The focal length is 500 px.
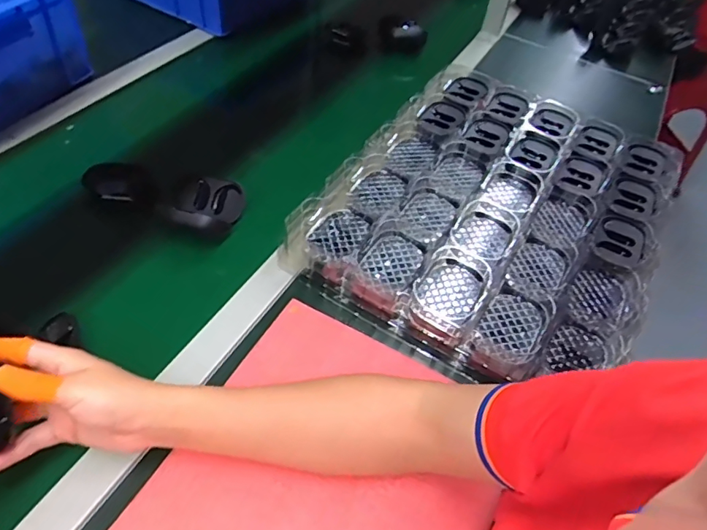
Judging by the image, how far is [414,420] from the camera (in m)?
0.405

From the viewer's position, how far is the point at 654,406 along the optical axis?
0.875 feet

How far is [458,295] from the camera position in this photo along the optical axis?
0.554m

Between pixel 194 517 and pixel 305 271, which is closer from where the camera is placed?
pixel 194 517

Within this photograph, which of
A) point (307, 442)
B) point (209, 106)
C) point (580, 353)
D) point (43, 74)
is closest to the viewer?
point (307, 442)

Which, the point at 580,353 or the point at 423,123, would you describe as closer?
the point at 580,353

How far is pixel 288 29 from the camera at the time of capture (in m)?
1.061

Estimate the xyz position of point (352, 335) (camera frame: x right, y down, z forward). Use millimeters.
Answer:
(-1, 75, 535)

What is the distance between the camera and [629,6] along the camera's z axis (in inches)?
48.95

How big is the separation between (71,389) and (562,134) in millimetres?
732

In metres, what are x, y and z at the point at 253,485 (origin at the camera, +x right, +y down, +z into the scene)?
(-0.086, 0.189, 0.429)

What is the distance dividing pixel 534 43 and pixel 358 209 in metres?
0.823

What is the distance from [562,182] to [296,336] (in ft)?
1.423

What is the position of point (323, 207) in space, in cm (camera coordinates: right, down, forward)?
(-3.7, -7.0, 60.8)

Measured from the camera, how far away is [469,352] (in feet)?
1.691

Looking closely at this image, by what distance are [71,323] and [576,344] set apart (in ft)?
1.690

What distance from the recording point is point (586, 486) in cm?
28.8

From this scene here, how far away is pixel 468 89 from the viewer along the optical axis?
2.740 ft

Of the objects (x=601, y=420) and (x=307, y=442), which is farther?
(x=307, y=442)

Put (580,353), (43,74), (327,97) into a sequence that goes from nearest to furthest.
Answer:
1. (580,353)
2. (43,74)
3. (327,97)

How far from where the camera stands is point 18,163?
0.688m

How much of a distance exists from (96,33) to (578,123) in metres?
1.049

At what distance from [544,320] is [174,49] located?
2.694ft
